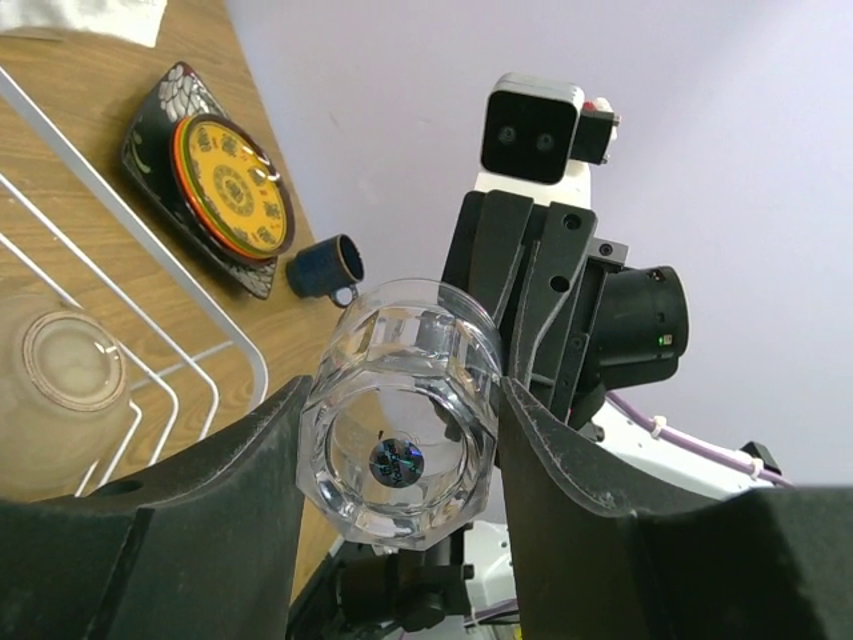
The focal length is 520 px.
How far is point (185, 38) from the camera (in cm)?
59.6
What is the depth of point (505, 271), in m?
0.212
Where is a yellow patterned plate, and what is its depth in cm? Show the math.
Position in the image: (247, 207)
Endpoints: (199, 115), (269, 256)
Size in the image = √((269 - 199)² + (256 - 115)²) = 157 px
Physical size ≈ 14.9 cm
Distance = focal length × physical size / size in the image = 520 × 14.9 / 157 = 49.4 cm
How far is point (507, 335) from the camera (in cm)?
19.2
